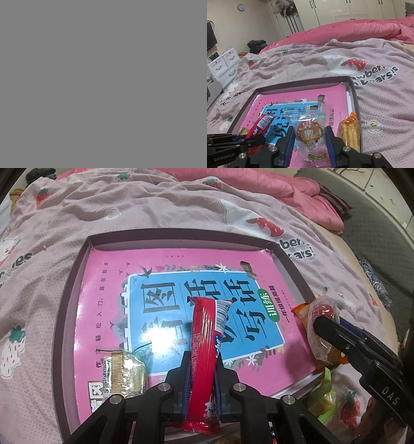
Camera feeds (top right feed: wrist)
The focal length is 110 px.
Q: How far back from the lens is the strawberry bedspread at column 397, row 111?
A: 0.145 metres.
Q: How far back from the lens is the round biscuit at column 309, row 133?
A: 0.106 metres.
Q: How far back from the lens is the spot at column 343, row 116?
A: 0.186 metres.
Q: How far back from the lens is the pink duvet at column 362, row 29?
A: 0.556 metres.
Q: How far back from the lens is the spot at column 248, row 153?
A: 0.135 metres.
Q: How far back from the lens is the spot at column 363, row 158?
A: 0.059 metres.
